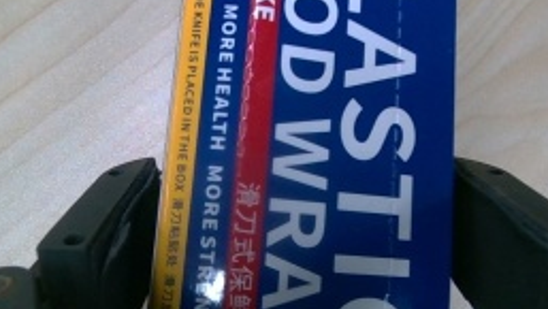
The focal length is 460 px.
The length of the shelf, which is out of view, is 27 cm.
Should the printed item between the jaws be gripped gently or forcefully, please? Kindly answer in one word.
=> Gently
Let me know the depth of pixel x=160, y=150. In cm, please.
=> Looking through the camera, pixel x=160, y=150 is about 12.7 cm away.
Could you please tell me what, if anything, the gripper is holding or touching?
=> The black gripper jaws are on either side of a blue, red and yellow food wrap box and appear to be holding it.
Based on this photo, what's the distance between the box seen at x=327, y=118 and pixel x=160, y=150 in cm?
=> From the box seen at x=327, y=118 to pixel x=160, y=150 it is 6.8 cm.
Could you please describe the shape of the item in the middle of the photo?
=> It is a long, straight-edged rectangular box.
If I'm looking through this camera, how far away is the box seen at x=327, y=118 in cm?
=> In camera coordinates, the box seen at x=327, y=118 has a depth of 7.2 cm.
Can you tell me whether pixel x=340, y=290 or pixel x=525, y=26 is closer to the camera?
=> Measured from the camera, the closer of pixel x=340, y=290 and pixel x=525, y=26 is pixel x=340, y=290.
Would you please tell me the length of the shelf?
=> 27 cm
